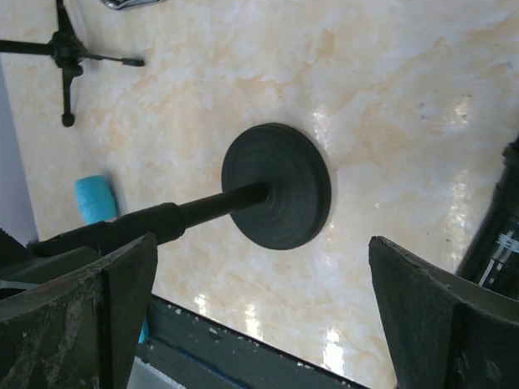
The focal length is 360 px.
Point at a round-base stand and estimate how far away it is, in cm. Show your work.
Location: (277, 184)
Edge pixels: (257, 125), (296, 247)
Size in pixels = √((296 − 257)² + (247 − 125)²) = 128 px
Physical size ≈ 10.7 cm
Depth = focal length × physical size ÷ size in pixels = 360 × 10.7 ÷ 128 = 30.1 cm
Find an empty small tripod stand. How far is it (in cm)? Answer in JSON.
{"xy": [64, 50], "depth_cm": 42.6}
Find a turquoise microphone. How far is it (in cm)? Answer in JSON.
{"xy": [95, 199], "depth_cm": 47.0}
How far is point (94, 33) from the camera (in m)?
0.45
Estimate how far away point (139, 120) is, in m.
0.43
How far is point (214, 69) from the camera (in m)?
0.34
